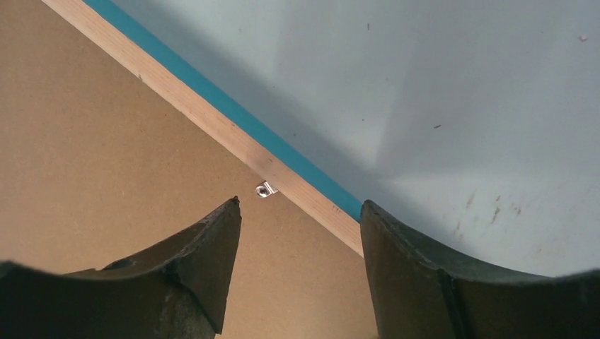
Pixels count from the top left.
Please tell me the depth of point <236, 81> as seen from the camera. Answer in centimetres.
That's 16.1 centimetres.

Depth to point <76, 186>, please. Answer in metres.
0.209 metres from the camera.

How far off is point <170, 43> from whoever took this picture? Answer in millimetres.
The camera is 162 millimetres from point <170, 43>.

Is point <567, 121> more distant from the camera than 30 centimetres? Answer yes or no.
No

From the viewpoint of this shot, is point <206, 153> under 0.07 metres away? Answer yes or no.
No

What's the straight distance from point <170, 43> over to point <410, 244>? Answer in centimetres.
roughly 15.5 centimetres

